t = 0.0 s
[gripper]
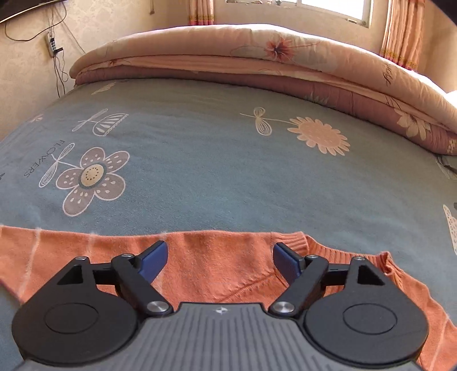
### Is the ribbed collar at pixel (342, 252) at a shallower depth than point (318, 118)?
Yes.

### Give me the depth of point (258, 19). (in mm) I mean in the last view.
1514 mm.

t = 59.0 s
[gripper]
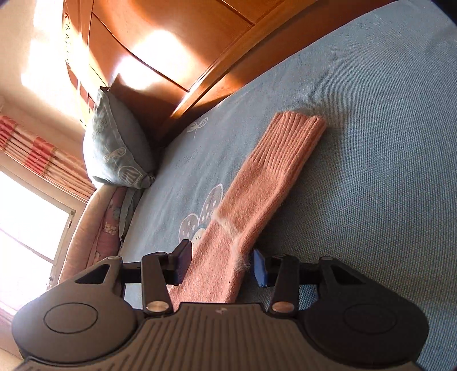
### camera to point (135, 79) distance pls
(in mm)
478 mm.

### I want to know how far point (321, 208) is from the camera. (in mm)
116 mm.

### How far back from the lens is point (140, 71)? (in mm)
443 mm.

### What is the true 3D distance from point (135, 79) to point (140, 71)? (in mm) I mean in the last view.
44 mm.

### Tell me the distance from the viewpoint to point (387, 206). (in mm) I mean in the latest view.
80 mm.

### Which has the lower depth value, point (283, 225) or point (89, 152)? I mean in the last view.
Point (283, 225).

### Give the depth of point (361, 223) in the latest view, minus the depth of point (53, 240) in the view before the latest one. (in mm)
-145 mm.

